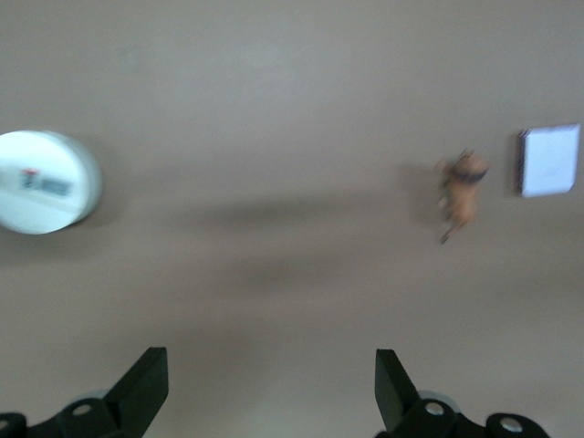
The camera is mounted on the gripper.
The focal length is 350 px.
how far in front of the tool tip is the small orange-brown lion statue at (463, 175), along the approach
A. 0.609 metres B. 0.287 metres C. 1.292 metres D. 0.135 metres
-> B.
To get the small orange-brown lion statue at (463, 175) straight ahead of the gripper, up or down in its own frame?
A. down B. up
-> B.
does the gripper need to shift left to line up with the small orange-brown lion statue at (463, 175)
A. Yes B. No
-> B.
